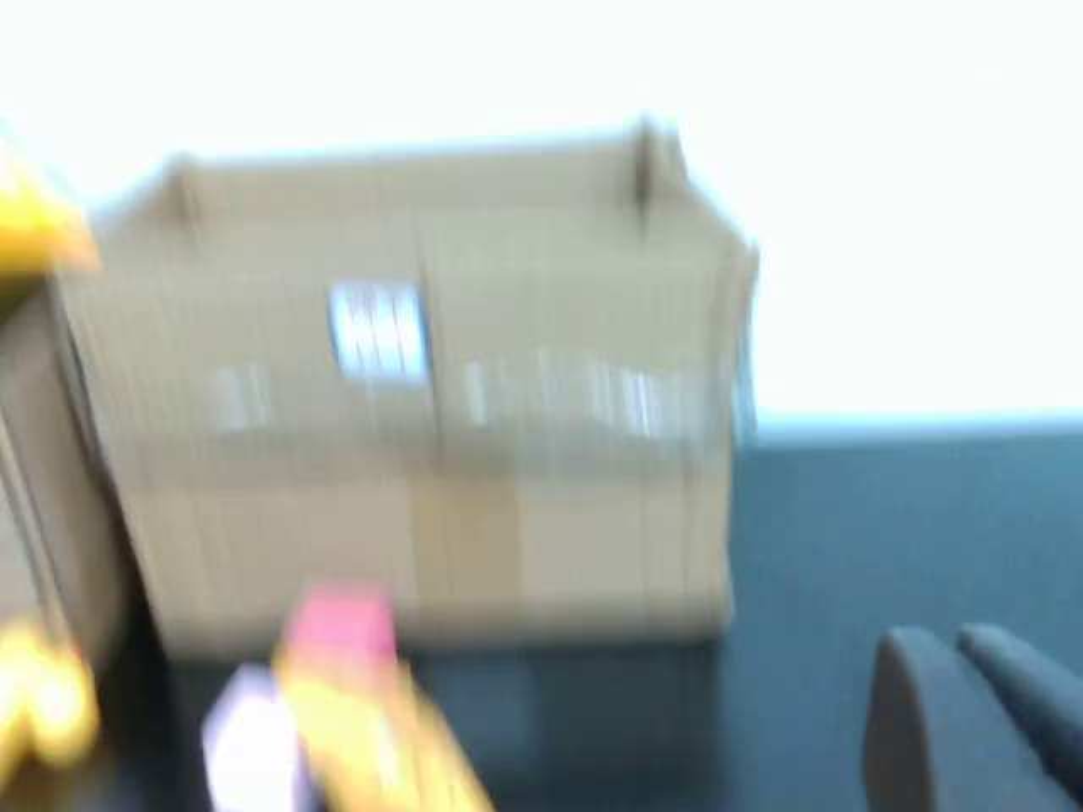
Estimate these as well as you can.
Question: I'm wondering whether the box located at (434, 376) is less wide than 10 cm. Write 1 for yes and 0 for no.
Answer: 0

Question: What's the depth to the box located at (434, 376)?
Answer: The box located at (434, 376) has a depth from the camera of 0.436 m.

